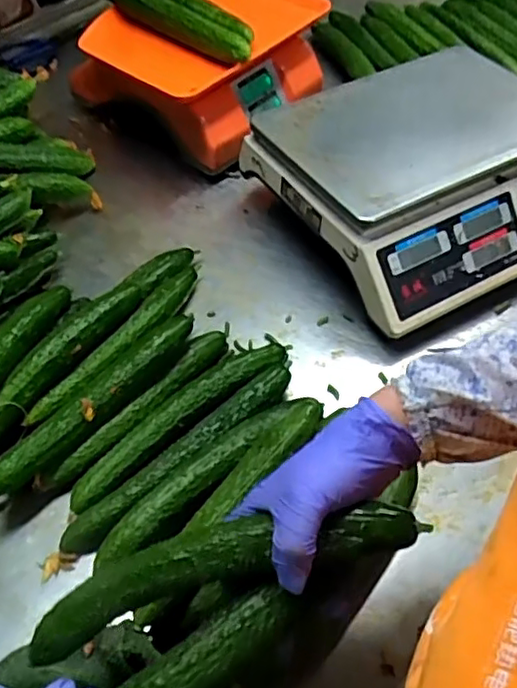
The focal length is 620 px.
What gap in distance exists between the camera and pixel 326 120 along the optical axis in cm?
72.9

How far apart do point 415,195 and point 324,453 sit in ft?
1.184

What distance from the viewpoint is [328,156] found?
2.235ft

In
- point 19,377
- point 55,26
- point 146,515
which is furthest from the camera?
point 55,26

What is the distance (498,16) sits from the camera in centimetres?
100.6

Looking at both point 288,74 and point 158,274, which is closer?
point 158,274

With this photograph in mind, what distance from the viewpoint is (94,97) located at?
91.0 cm

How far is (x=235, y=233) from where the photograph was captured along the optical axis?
78.6 centimetres

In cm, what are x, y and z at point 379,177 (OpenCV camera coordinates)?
(12.5, -17.1, 66.2)

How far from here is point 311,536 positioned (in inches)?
13.64

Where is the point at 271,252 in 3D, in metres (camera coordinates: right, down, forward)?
(0.015, -0.109, 0.766)

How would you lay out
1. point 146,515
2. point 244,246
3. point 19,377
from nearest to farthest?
point 146,515 → point 19,377 → point 244,246

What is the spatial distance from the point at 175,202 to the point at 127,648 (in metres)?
0.554

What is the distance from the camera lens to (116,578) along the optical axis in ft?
1.206

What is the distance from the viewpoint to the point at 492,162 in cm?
67.6

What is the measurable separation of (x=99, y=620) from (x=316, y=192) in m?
0.472

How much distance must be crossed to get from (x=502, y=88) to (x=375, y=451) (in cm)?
57.2

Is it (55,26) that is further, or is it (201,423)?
(55,26)

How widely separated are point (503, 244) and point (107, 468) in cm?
48.1

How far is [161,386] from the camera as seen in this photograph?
0.604 meters

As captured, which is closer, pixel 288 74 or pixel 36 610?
pixel 36 610

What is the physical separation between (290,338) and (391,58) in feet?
1.816

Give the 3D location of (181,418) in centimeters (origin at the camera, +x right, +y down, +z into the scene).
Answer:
(-7.3, 7.1, 58.4)
